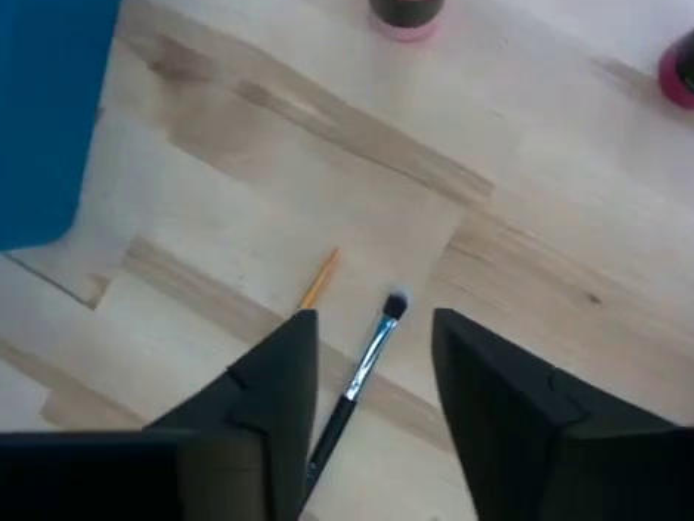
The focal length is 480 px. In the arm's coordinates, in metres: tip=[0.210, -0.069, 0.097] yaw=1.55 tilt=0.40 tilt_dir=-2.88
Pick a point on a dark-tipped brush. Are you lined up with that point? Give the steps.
Dark-tipped brush: pixel (378, 332)
Going straight down, the gripper lands at: (392, 298)
Error right in the picture ~ -0.007 m
Error up in the picture ~ -0.015 m
Picture right, in the arm's axes = (cos(yaw), sin(yaw)) = (cos(1.55), sin(1.55)) = (0.021, 1.000)
Picture up, in the arm's axes = (-sin(yaw), cos(yaw)) = (-1.000, 0.021)
Move = error right * picture right + error up * picture up = -0.007 * (0.021, 1.000) + (-0.015) * (-1.000, 0.021) = (0.015, -0.007) m
Goal = tip + move = (0.210, -0.069) + (0.015, -0.007) = (0.225, -0.076) m
Distance to move = sqrt(0.015**2 + (-0.007)**2) = 0.017 m
Lined up (within 0.02 m)? 0.017 < 0.02, so yes
